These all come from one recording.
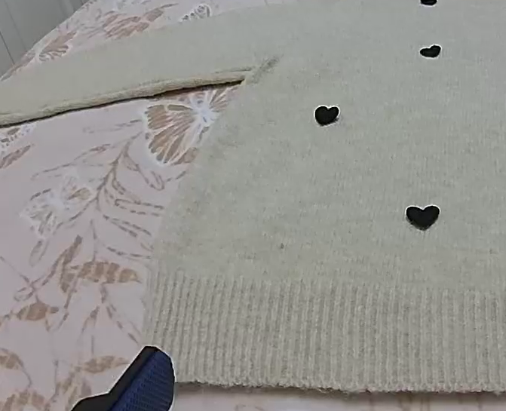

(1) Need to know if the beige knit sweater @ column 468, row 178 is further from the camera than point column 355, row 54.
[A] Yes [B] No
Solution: B
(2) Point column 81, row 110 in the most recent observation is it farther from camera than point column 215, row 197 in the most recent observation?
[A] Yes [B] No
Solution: A
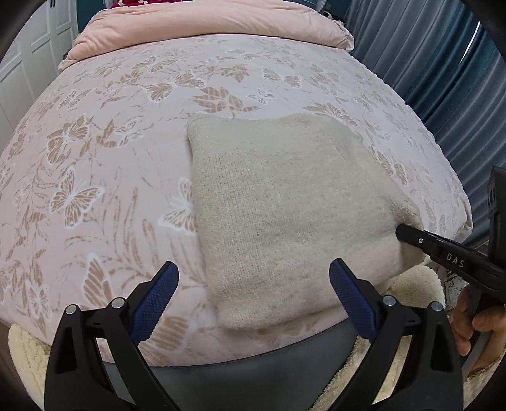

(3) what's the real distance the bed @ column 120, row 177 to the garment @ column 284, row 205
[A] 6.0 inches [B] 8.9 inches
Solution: B
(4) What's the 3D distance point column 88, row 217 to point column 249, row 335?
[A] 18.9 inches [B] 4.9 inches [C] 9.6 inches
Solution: C
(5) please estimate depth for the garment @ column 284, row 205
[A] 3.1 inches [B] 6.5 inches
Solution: B
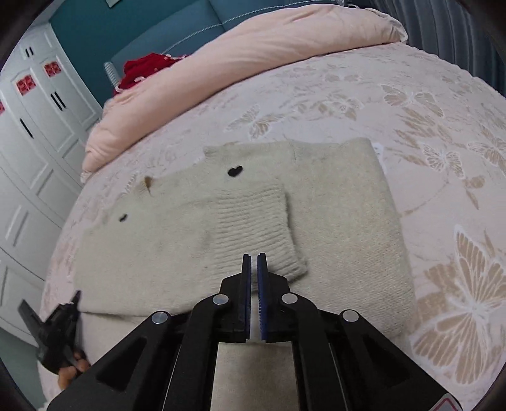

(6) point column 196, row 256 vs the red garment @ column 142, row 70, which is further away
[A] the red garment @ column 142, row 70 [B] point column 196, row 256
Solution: A
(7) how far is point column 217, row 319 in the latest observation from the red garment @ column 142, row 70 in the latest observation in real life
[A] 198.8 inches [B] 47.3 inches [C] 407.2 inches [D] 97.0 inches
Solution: B
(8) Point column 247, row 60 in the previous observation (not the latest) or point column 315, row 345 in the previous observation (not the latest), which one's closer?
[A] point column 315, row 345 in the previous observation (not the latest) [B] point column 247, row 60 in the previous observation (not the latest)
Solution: A
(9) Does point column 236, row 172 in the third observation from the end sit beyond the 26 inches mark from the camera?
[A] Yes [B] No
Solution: B
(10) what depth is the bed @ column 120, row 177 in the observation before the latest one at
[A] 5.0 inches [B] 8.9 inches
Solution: B
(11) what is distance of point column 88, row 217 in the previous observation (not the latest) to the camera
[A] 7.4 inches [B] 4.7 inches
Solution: A
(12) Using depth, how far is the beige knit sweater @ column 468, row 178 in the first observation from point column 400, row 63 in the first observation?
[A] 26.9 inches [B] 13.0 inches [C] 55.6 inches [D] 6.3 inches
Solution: D
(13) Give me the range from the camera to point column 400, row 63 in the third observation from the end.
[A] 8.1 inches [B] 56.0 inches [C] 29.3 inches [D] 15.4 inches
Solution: D
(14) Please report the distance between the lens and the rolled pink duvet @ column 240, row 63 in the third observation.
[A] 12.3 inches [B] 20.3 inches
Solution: B
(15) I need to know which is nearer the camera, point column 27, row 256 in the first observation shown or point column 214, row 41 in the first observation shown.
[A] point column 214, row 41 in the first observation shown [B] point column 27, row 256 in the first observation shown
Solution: B
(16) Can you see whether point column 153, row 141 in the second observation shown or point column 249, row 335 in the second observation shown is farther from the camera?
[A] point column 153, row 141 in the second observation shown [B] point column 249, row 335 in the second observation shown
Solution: A
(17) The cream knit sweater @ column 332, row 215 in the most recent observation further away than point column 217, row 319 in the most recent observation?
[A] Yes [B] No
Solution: A
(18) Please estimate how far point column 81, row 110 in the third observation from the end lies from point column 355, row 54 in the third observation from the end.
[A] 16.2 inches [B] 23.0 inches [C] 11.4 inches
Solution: C
